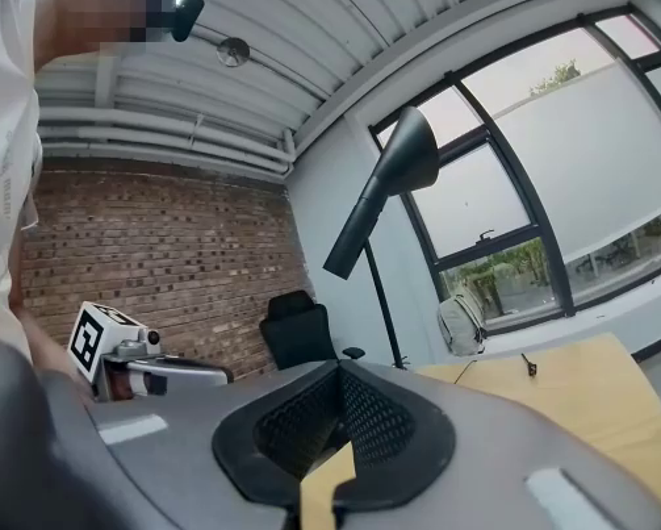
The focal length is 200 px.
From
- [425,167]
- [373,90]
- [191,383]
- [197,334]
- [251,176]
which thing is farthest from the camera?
[251,176]

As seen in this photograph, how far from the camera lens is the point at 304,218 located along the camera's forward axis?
213.6cm

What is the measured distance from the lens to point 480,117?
1092mm

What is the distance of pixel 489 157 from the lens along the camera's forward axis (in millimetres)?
1149

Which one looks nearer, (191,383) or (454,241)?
(191,383)

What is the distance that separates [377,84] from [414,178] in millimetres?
1859

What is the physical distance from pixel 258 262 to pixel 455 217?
1719 millimetres

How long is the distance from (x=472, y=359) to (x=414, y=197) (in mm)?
1357

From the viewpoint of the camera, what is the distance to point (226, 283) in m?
1.484

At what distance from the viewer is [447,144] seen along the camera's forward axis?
131.2 cm

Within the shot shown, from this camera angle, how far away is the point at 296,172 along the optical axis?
86.39 inches

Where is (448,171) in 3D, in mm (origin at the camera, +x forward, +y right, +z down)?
(1379, 961, -767)

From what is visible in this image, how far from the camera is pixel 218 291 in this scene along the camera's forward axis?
4.664ft

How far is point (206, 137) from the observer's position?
1.271 m

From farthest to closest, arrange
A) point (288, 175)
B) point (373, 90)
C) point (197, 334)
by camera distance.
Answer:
point (288, 175), point (373, 90), point (197, 334)

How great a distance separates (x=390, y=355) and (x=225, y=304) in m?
1.390

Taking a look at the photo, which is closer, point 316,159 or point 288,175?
point 316,159

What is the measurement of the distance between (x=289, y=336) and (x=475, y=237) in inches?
62.69

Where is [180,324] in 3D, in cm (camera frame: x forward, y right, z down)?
(115.6, -102.9, 40.4)

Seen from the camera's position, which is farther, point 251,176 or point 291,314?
point 251,176

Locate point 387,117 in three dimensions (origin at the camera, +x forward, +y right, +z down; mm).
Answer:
(1664, 551, -1472)

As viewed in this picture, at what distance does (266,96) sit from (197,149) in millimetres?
780

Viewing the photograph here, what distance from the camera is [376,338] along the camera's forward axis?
1.608 meters
